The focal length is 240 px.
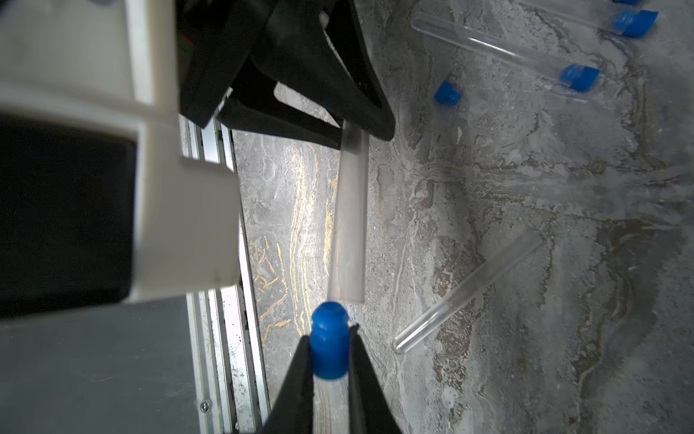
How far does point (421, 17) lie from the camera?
24.4 cm

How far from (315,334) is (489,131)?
22.5 cm

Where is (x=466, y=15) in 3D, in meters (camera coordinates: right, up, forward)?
(0.125, 0.177, 0.233)

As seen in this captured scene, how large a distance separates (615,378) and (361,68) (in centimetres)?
27.4

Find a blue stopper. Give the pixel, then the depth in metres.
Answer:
[330, 349], 0.084 metres

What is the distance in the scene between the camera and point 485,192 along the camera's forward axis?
215 mm

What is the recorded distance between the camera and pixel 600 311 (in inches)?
7.39

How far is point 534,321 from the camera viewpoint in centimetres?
19.8

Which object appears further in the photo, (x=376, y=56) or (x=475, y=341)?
(x=376, y=56)

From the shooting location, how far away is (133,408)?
290mm

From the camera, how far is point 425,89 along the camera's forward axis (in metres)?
0.237

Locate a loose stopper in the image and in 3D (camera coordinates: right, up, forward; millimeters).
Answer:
[447, 92], at (100, 101, 218)

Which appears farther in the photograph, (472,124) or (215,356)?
(215,356)

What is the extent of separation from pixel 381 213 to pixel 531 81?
0.170 m

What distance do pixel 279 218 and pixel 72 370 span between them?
347mm

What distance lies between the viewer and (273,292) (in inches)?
10.26

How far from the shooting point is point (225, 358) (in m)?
0.269

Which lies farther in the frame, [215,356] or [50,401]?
[50,401]

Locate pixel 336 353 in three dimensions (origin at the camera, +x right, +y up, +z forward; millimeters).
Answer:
(0, -46, 84)
